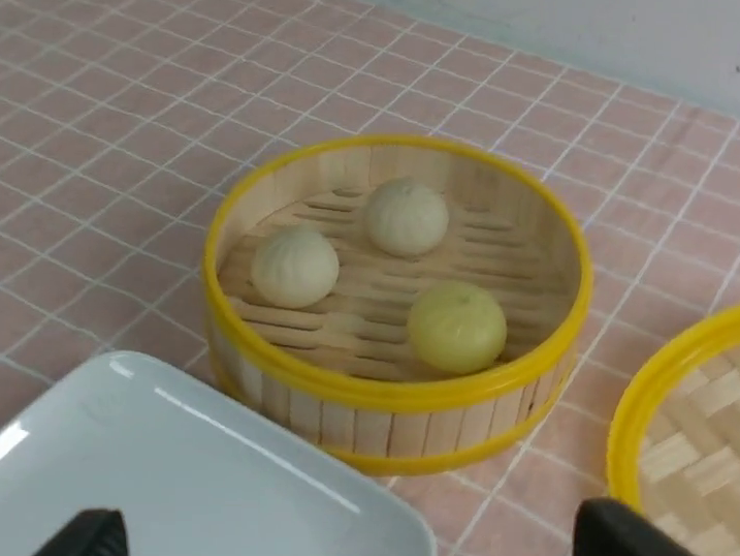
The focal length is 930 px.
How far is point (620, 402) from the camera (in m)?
0.511
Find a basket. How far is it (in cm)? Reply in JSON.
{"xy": [344, 408], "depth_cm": 47.4}
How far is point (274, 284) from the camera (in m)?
0.538
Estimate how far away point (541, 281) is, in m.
0.563
